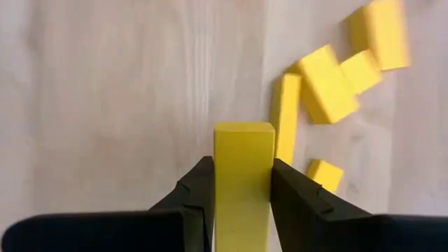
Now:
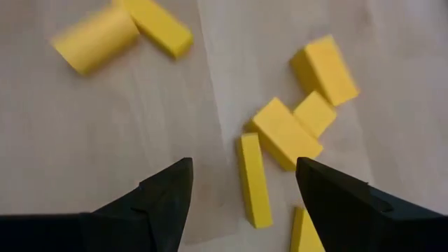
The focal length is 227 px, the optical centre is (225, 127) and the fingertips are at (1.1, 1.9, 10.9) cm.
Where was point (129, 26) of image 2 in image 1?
out of view
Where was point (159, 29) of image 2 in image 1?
out of view
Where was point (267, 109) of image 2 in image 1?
[316, 54]
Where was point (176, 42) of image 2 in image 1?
out of view
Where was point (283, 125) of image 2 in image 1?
[327, 74]
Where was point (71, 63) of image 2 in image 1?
out of view
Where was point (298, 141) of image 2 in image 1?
[337, 94]
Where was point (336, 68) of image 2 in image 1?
[395, 31]
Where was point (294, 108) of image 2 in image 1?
[342, 61]
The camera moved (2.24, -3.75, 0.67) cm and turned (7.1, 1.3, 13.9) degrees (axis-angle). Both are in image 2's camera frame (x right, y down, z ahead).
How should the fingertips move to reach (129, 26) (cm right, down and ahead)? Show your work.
Same point in image 1: out of view, so can't triangulate
Estimated depth ≈ 19.0 cm
Right of the camera = (x − centre x) × depth ÷ focal length = (129 − 225) × 19.0 ÷ 227 = -8.0 cm
Down from the camera = (y − centre y) × depth ÷ focal length = (26 − 127) × 19.0 ÷ 227 = -8.5 cm
Offset = (right, down, depth) − fingertips = (-8.0, -8.5, 19.0) − (1.1, 1.9, 10.9) = (-9.1, -10.4, 8.1) cm
Between the fingers? no
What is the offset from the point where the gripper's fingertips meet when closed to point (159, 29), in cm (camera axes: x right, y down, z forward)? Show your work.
Same point in image 1: out of view, so can't triangulate
Estimated depth ≈ 19.9 cm
Right of the camera = (x − centre x) × depth ÷ focal length = (159 − 225) × 19.9 ÷ 227 = -5.8 cm
Down from the camera = (y − centre y) × depth ÷ focal length = (29 − 127) × 19.9 ÷ 227 = -8.6 cm
Offset = (right, down, depth) − fingertips = (-5.8, -8.6, 19.9) − (1.1, 1.9, 10.9) = (-6.9, -10.5, 9.0) cm
Between the fingers? no
